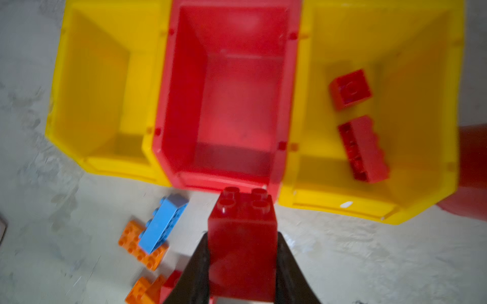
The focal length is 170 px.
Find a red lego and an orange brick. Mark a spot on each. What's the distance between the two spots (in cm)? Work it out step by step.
Red lego: pixel (359, 137), depth: about 17.3 cm
Orange brick: pixel (129, 239), depth: about 23.2 cm
Offset in the image plane: about 29.7 cm
Depth offset = 23.2 - 17.3 = 5.9 cm
Distance = sqrt(offset in the image plane^2 + depth offset^2) = sqrt(29.7^2 + 5.9^2) = 30.3 cm
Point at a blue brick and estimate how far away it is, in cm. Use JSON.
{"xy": [168, 213], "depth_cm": 20.3}
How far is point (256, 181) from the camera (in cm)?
17.8
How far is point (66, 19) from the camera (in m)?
0.178
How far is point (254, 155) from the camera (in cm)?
21.8
